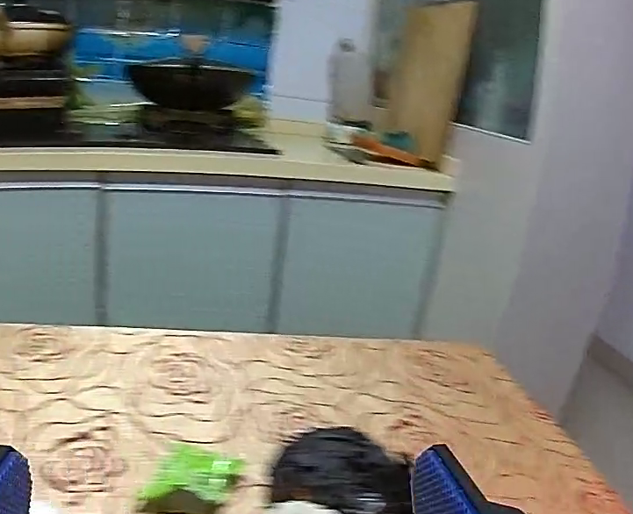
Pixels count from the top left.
[request] Give the range difference of the spot at (401, 404) relative to the spot at (54, 438). [mm] Say it as you would aloud.
[reply] One hundred twenty-eight millimetres.
[request] Give the range difference of the spot at (315, 326) relative to the spot at (82, 162). [mm] Say it as you would aloud.
[reply] Two hundred eighty-four millimetres.
[request] what is distance of the spot at (601, 142) to the camera
[mm] Say it as you would aloud.
[reply] Nine hundred eighty-three millimetres.
[request] Camera-to-spot at (183, 174) range, in mm? Say it as you would aloud.
[reply] One thousand five millimetres.
